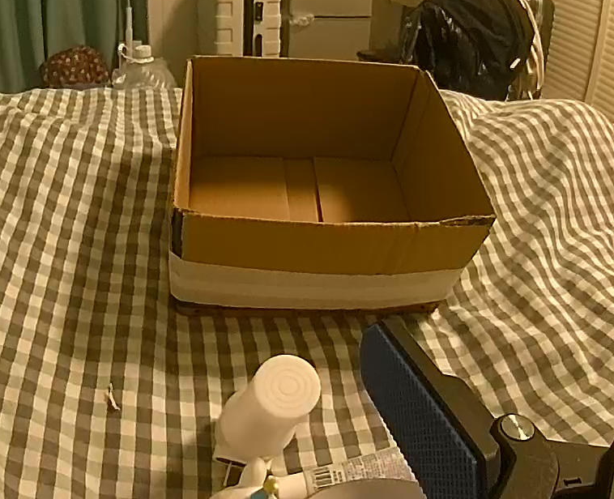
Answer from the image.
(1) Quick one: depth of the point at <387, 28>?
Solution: About 210.5 centimetres
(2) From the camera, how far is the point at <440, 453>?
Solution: About 8.5 centimetres
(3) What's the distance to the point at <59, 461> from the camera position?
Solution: About 23.7 centimetres
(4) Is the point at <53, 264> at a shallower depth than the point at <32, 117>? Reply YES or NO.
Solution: YES
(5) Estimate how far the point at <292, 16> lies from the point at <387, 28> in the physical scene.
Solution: About 51.1 centimetres
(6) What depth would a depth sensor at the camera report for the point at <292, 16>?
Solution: About 184.0 centimetres
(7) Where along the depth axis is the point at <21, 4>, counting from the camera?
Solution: About 175.4 centimetres
